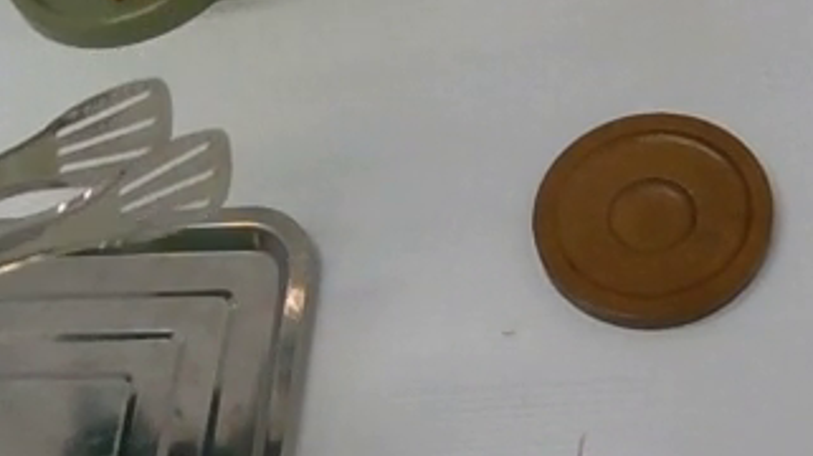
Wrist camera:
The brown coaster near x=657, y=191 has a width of eleven centimetres.
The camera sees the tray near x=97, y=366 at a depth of fifty-four centimetres.
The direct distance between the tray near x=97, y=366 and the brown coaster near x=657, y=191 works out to twenty-eight centimetres.
